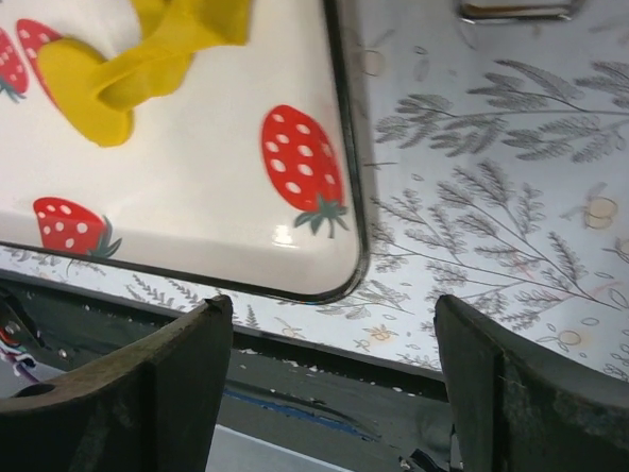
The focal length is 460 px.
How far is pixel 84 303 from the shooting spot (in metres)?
0.396

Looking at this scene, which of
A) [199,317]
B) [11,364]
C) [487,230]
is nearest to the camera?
[199,317]

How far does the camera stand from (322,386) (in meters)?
0.311

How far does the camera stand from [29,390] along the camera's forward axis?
77 millimetres

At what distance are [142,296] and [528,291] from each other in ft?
0.874

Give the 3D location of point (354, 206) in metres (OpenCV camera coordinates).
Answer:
(0.016, -0.012, 0.187)

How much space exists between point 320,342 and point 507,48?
19.6 centimetres

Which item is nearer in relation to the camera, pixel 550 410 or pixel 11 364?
pixel 550 410

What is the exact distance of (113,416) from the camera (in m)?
0.071

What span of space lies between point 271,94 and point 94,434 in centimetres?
15.2

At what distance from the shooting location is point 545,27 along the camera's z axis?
13.9 cm

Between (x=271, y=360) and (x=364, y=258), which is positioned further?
(x=271, y=360)

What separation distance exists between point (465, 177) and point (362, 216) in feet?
0.144

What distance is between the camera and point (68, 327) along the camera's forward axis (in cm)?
43.3

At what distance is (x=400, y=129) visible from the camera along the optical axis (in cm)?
17.9

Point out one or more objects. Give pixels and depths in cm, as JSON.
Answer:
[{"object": "wrapper", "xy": [83, 87], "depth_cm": 23.0}, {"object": "dough", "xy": [189, 16], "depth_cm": 17.2}]

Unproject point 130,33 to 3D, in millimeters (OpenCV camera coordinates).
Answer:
(-80, -88, 204)

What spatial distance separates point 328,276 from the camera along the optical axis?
227 millimetres
